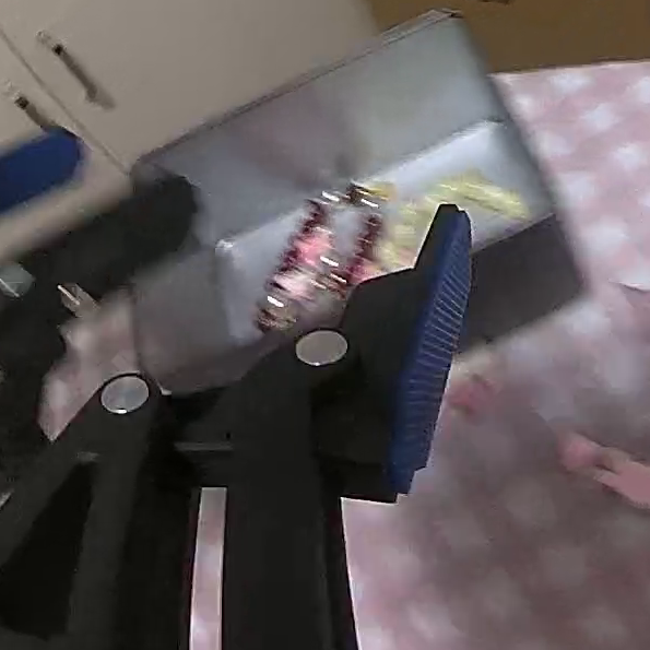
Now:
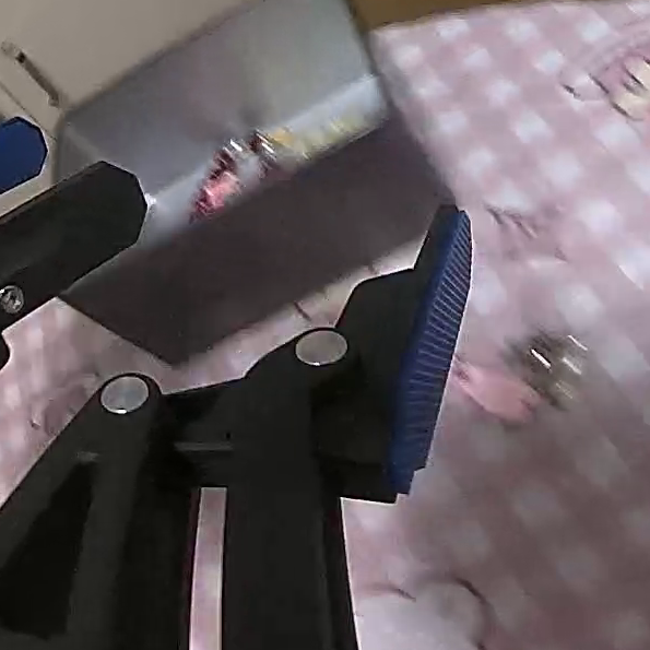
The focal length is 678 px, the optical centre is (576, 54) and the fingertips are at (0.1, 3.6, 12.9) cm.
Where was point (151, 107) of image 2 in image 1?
[235, 149]
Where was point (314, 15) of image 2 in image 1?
[433, 68]
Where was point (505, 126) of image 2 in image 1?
[634, 195]
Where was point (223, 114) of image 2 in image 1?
[315, 160]
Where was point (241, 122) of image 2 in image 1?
[336, 171]
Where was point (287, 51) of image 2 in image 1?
[395, 101]
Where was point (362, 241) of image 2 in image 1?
[485, 313]
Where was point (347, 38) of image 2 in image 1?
[470, 95]
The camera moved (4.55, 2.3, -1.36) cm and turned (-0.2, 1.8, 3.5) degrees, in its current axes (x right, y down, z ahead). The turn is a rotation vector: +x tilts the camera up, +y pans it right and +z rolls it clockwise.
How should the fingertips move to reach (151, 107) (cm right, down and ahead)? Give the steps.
Same point in image 1: (235, 149)
Lens distortion: too large to triangulate
Depth by eye ≈ 24.5 cm
Right of the camera ≈ -18.0 cm
Down from the camera ≈ 2.3 cm
From the fingertips = (right, down, depth) − fingertips = (-18.0, 2.3, 24.5) − (0.1, 3.6, 12.9) = (-18.1, -1.3, 11.6) cm
Between the fingers? no
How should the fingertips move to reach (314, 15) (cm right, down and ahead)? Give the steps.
Same point in image 1: (433, 68)
Lens distortion: too large to triangulate
Depth by eye ≈ 26.3 cm
Right of the camera ≈ -10.8 cm
Down from the camera ≈ -1.6 cm
From the fingertips = (right, down, depth) − fingertips = (-10.8, -1.6, 26.3) − (0.1, 3.6, 12.9) = (-10.9, -5.2, 13.4) cm
Between the fingers? no
